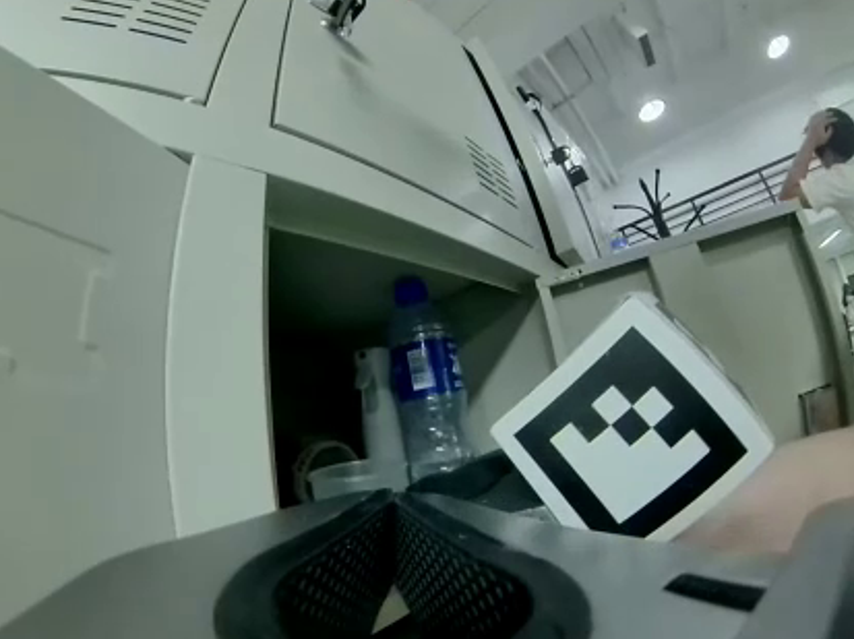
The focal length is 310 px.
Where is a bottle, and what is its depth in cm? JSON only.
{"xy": [424, 352], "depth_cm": 26.0}
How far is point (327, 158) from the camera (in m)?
0.139
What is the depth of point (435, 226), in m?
0.181
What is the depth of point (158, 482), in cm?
6.6
